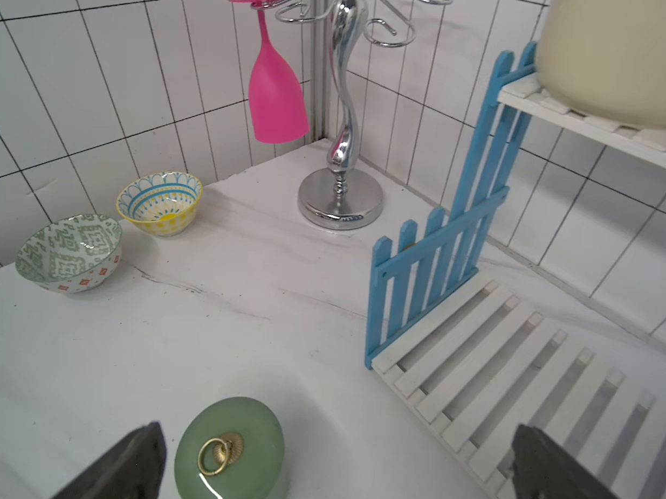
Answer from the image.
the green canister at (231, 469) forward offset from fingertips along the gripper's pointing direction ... 10 cm
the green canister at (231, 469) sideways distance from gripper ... left: 8 cm
